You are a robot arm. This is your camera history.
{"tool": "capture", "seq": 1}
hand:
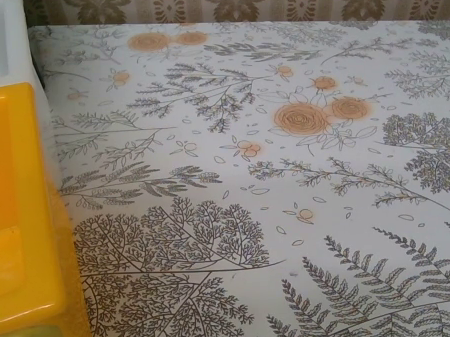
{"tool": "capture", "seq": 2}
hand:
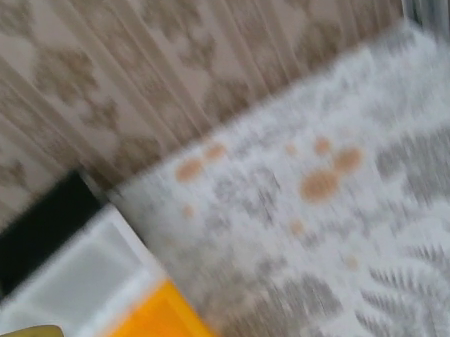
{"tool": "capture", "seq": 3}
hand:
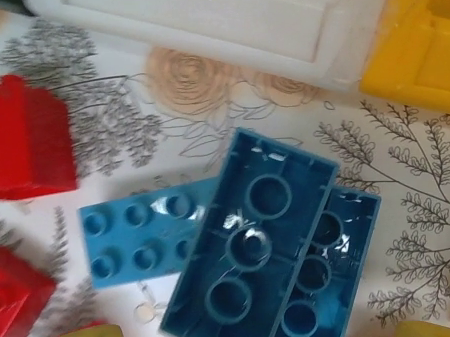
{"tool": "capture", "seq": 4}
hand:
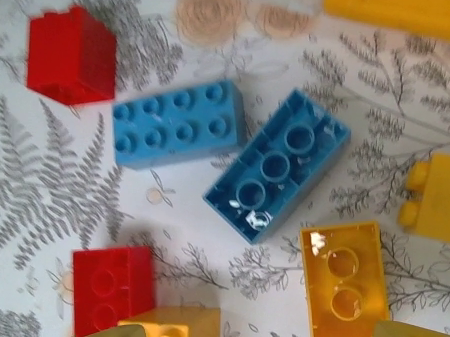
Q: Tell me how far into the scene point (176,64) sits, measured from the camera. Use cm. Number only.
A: 21.8
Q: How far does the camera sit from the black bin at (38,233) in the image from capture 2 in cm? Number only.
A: 48.5
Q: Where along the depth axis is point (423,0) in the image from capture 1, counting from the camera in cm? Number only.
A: 42.6
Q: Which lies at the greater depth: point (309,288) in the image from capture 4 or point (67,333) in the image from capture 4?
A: point (67,333) in the image from capture 4
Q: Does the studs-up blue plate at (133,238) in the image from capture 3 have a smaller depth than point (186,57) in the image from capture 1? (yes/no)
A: Yes
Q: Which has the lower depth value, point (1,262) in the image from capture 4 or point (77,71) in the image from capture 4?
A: point (77,71) in the image from capture 4
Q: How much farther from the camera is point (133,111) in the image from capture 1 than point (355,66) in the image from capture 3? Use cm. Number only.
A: 18.4
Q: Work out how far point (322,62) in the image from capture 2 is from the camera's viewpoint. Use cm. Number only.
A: 53.4
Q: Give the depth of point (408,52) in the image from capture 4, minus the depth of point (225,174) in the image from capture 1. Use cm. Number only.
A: -7.2
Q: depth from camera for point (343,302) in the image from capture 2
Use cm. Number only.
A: 30.6
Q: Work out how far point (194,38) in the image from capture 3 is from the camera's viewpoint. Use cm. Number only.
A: 13.6
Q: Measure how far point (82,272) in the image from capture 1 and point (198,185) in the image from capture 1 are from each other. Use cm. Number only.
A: 8.3
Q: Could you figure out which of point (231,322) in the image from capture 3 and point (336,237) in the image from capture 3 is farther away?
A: point (336,237) in the image from capture 3
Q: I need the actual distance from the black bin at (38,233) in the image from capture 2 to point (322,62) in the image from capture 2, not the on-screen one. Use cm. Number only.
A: 42.6
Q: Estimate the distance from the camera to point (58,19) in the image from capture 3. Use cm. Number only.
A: 15.0
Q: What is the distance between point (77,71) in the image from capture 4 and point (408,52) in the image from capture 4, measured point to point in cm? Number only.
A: 15.9
